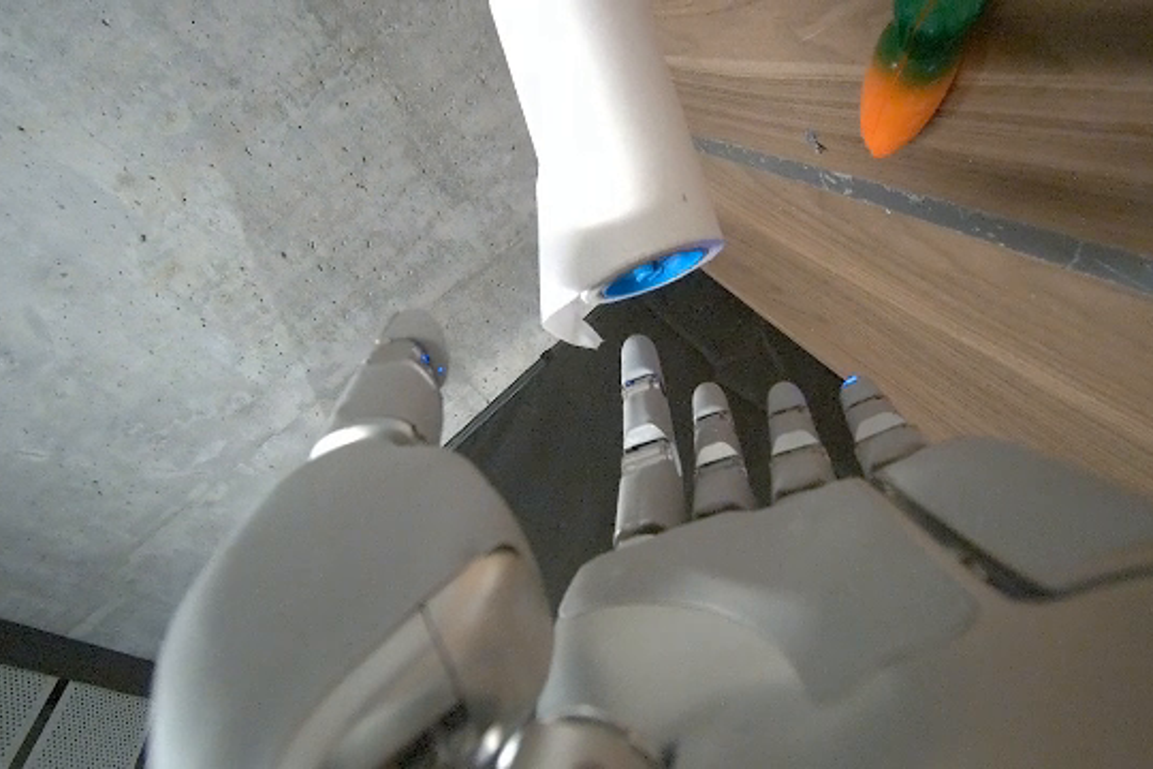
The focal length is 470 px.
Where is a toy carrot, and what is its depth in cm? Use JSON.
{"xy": [906, 75], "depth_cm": 21.3}
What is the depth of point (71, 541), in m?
0.846
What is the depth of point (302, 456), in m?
0.926
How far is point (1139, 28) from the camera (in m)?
0.161
